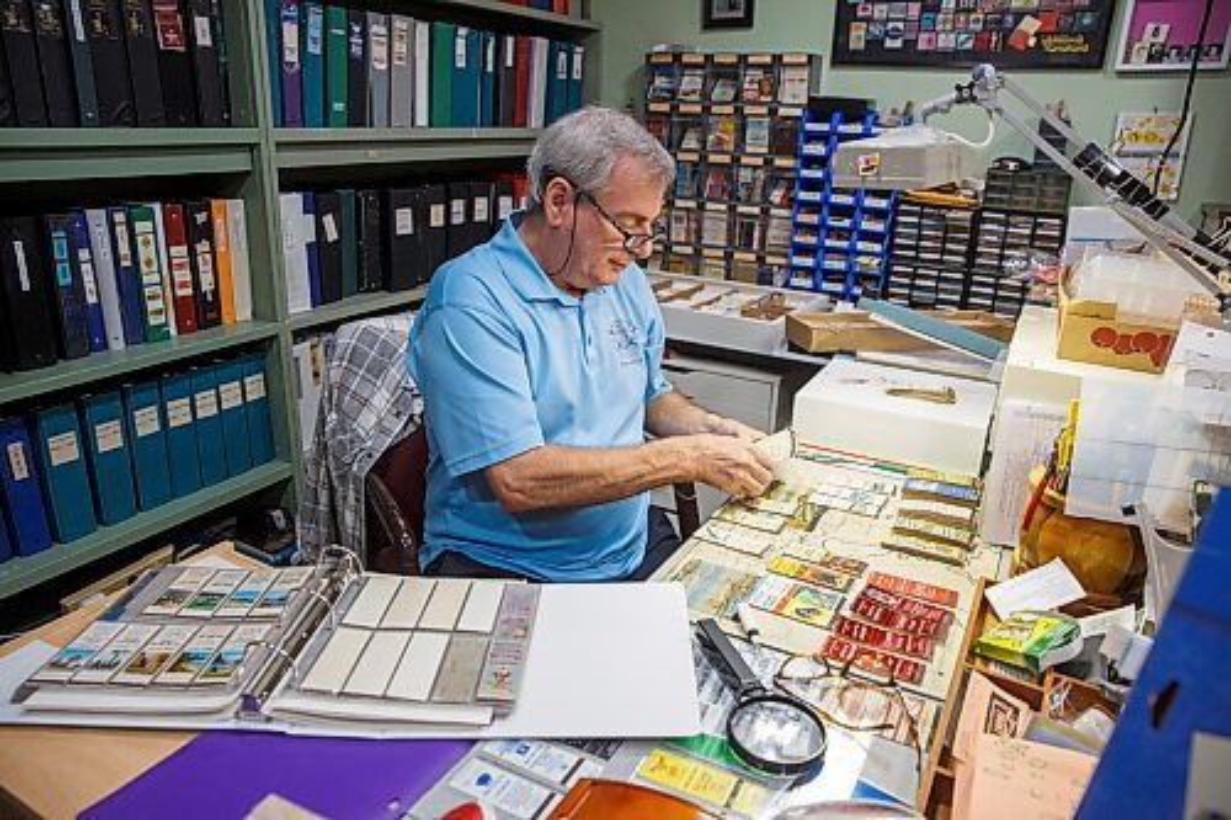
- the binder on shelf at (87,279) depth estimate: 2.09 m
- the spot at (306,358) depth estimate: 2.52 m
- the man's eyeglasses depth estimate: 1.72 m
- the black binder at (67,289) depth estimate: 2.05 m
